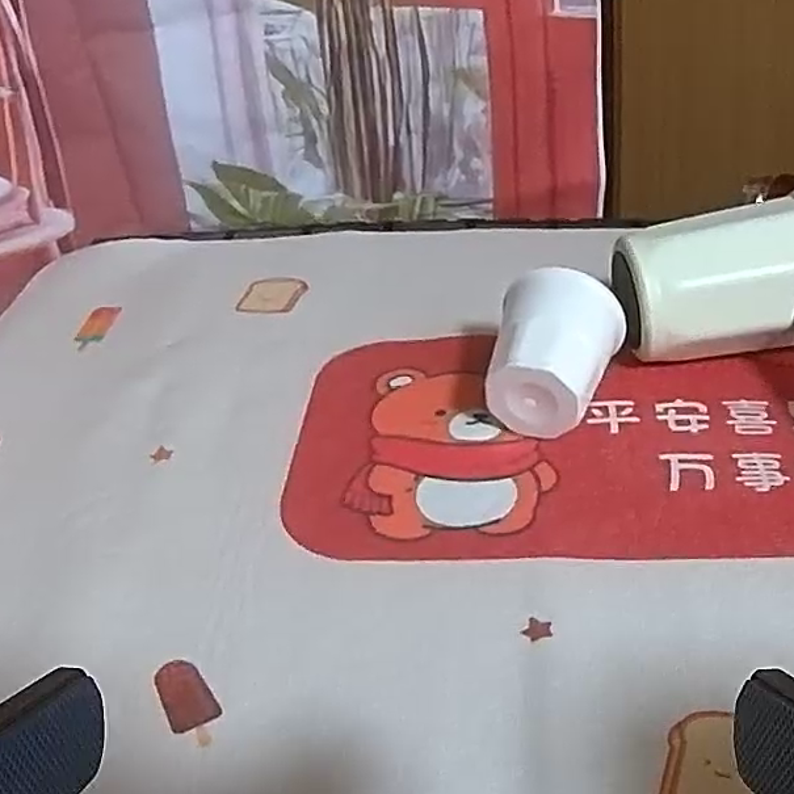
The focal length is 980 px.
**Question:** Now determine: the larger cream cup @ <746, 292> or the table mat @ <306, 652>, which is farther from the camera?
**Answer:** the larger cream cup

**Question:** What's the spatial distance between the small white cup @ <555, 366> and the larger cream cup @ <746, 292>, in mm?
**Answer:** 116 millimetres

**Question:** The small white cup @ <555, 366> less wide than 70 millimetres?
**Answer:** yes

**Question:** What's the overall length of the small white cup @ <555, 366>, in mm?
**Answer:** 85 millimetres

